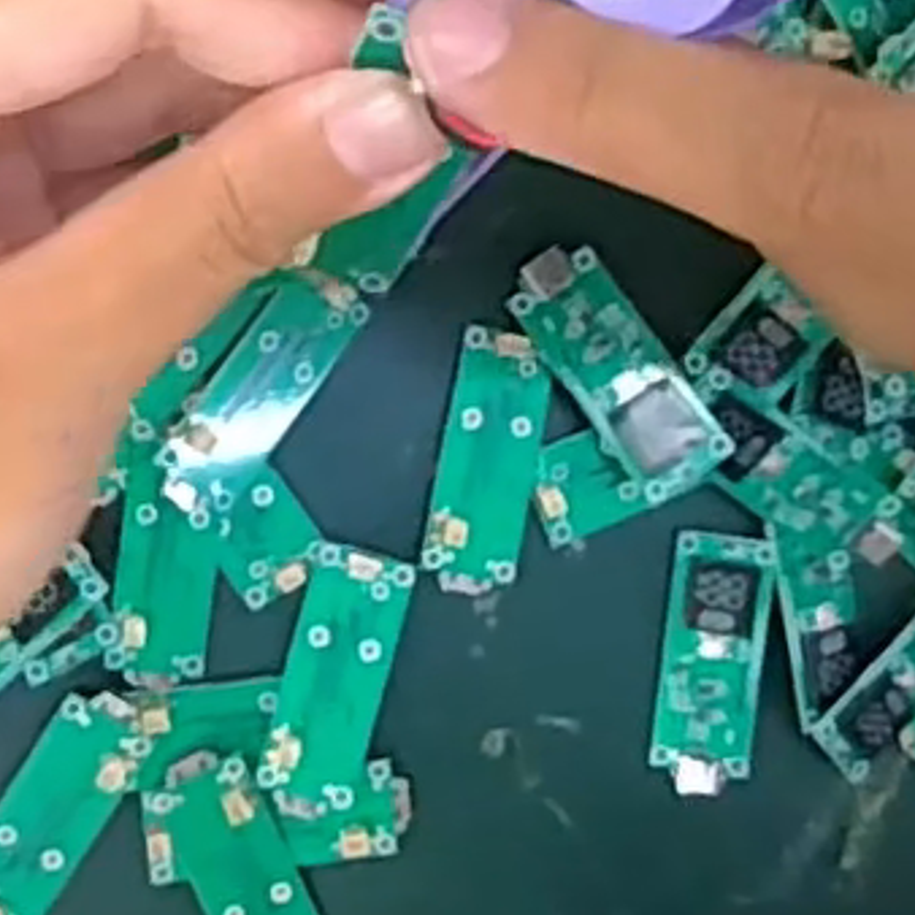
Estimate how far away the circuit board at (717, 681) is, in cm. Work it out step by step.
Edges: (729, 534), (695, 797)
True size ≈ 5.3 cm
Size in the image = √((729 - 695)² + (797 - 534)²) = 265 px
Focal length ≈ 1580 px
Distance from the camera = focal length × true size / size in the image = 1580 × 5.3 / 265 = 31.6 cm
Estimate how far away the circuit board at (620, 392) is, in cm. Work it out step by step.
Edges: (534, 257), (696, 487)
True size ≈ 5.4 cm
Size in the image = √((696 - 534)² + (487 - 257)²) = 281 px
Distance from the camera = focal length × true size / size in the image = 1580 × 5.4 / 281 = 30.4 cm
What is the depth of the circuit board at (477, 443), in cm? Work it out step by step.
Edges: (512, 331), (463, 595)
True size ≈ 5.2 cm
Size in the image = √((512 - 463)² + (595 - 331)²) = 269 px
Distance from the camera = focal length × true size / size in the image = 1580 × 5.2 / 269 = 30.5 cm
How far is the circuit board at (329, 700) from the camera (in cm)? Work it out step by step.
Edges: (364, 551), (303, 819)
True size ≈ 5.3 cm
Size in the image = √((364 - 303)² + (819 - 551)²) = 275 px
Distance from the camera = focal length × true size / size in the image = 1580 × 5.3 / 275 = 30.5 cm
